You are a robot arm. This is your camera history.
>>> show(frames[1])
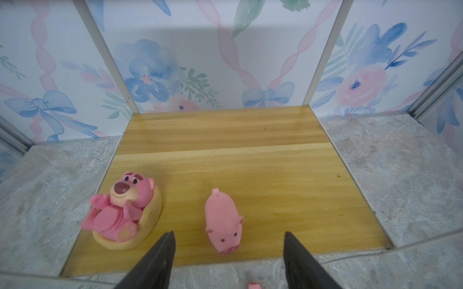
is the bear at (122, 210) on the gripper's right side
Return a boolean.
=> false
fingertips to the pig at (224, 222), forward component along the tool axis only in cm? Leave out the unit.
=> 3.2
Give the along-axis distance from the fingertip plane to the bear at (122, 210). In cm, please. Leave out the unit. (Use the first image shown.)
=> 3.6
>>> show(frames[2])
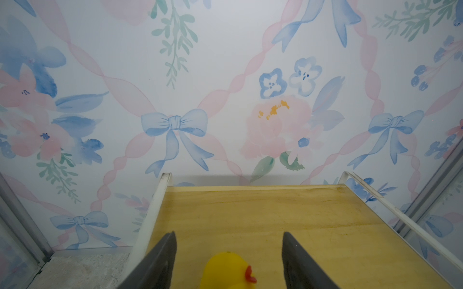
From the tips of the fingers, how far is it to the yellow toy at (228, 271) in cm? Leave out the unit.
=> 3.0
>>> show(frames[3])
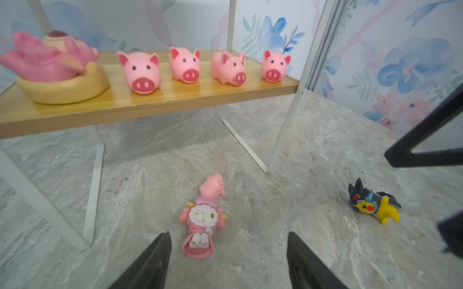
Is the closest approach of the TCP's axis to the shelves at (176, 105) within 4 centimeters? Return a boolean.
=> false
